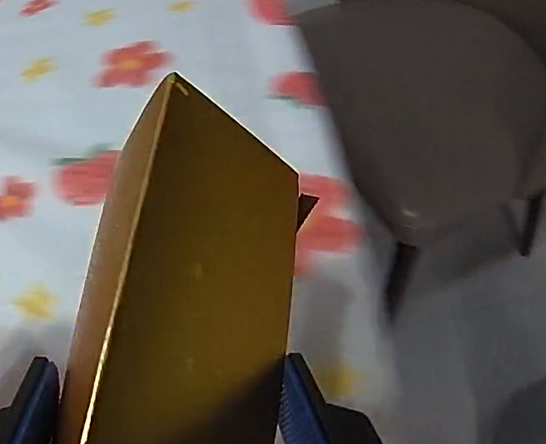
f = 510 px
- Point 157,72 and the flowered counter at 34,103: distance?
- Approx. 9.8 centimeters
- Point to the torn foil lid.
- No torn foil lid visible
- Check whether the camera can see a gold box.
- Yes
